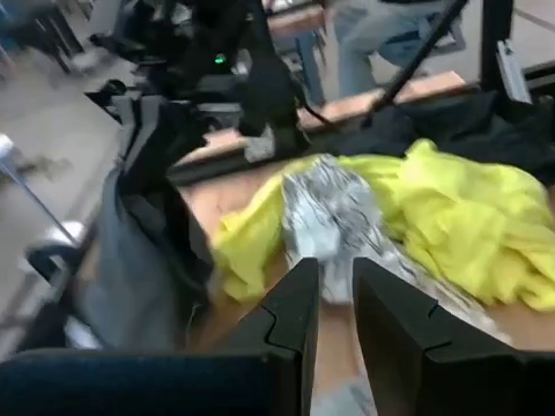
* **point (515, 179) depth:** 38.4 cm
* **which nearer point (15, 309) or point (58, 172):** Point (15, 309)
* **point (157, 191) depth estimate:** 32.1 cm
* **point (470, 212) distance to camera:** 35.1 cm
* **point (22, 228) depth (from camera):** 274.3 cm
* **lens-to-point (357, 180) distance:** 42.2 cm
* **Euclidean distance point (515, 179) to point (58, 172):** 357.7 cm
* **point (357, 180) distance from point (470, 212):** 12.4 cm
